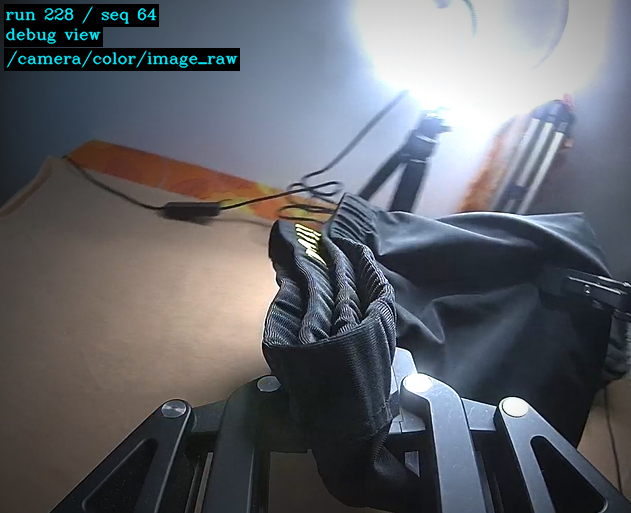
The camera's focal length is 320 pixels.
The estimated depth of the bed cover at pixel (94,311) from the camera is 0.221 m.
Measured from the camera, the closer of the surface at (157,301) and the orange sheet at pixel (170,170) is the surface at (157,301).
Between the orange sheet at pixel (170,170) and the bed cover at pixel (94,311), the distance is 0.257 m.
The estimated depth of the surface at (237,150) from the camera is 0.427 m.
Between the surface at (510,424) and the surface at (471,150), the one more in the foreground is the surface at (510,424).
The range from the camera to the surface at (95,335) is 0.207 m.
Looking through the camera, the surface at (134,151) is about 0.418 m away.
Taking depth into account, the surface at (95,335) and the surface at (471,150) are 0.490 m apart.
